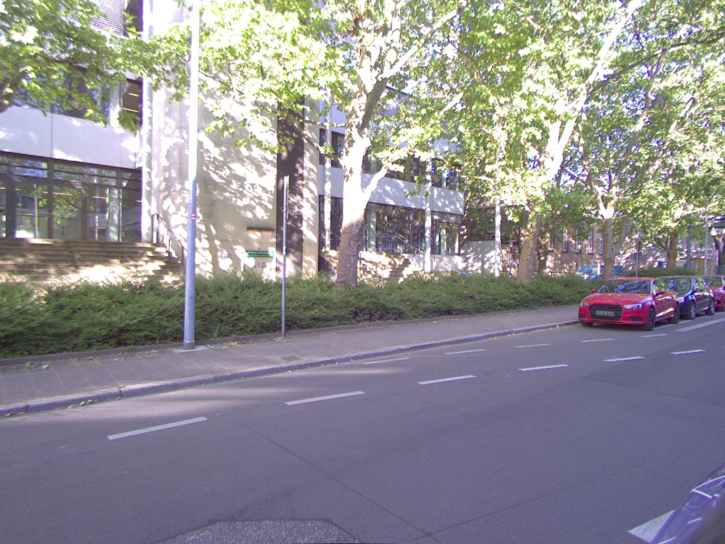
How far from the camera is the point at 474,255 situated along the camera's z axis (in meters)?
44.9

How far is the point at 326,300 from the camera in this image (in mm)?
10696

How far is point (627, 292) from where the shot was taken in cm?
1288

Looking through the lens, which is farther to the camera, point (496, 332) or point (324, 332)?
point (496, 332)

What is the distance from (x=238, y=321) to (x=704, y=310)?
18.6 metres

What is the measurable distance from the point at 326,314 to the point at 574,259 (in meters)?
50.7

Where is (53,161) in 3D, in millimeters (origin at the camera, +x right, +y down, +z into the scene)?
(-12313, -4220, 17390)

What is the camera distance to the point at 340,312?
10.5 metres

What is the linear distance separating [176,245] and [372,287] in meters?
8.63

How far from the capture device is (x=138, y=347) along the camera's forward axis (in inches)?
294

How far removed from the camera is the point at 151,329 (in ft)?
25.4

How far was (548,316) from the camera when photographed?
14566 mm

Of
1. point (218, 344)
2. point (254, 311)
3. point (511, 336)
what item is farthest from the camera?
point (511, 336)

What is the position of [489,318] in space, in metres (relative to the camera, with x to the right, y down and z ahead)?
(3.68, 1.32, 13.27)

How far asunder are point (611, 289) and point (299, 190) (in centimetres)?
1214

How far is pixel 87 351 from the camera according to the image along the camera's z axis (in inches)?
274

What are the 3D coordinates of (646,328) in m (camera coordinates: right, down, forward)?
(7.62, 1.47, 12.42)

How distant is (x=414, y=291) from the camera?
1355cm

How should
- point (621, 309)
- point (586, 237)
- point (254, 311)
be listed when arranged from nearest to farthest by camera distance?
point (254, 311), point (621, 309), point (586, 237)

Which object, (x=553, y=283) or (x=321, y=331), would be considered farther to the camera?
(x=553, y=283)

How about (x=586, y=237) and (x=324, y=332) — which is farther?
(x=586, y=237)

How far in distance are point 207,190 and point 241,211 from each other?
5.05 feet

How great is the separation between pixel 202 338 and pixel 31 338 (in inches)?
104
